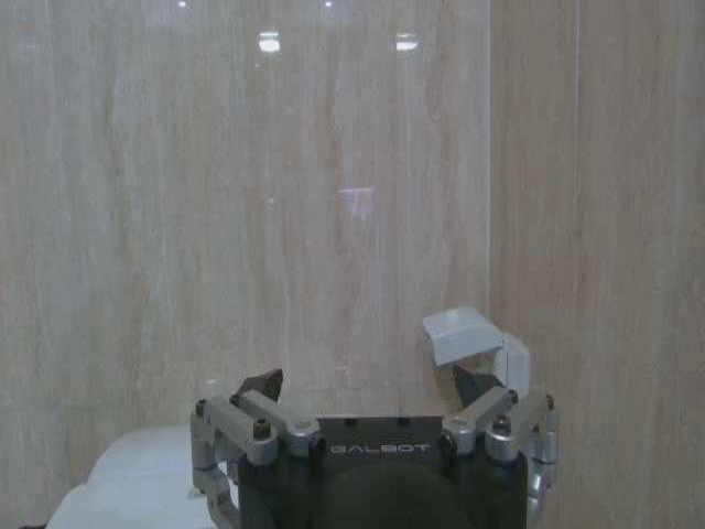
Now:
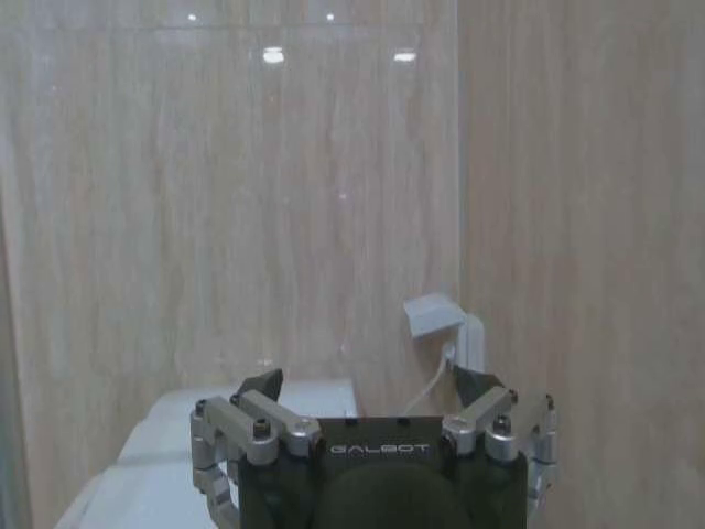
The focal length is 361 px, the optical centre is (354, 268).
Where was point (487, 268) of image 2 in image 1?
[535, 277]
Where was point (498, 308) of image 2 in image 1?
[554, 330]
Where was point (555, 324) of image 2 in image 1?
[671, 368]
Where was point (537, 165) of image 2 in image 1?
[632, 133]
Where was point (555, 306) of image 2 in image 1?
[671, 342]
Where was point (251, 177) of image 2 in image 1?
[232, 162]
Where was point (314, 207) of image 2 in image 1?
[311, 199]
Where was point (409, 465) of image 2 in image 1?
on the gripper
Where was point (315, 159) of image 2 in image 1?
[312, 138]
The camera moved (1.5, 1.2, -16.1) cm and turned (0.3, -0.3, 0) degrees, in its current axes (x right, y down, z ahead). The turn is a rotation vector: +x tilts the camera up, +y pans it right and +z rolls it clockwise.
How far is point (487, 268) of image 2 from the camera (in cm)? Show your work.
Match in image 1: (535, 277)
Lens distortion: small
Without the rotation = (535, 277) rotated by (-0.3, 0.3, 0) degrees = (537, 279)
Shift in x = 537 - 487 = 50 px
Pixels from centre = 537 - 354 = 183 px
Depth = (focal length * move right - pixels from centre * move ahead) / shift = (361 * 1.5 - 183 * (-16.1)) / 50 = (541.5 - (-2946.3)) / 50 = 3487.8 / 50 = 69.8 cm
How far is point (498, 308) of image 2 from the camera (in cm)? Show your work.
Match in image 1: (554, 330)
Lens distortion: small, but non-square pixels can throw off triangulation
Estimated depth ≈ 64.5 cm
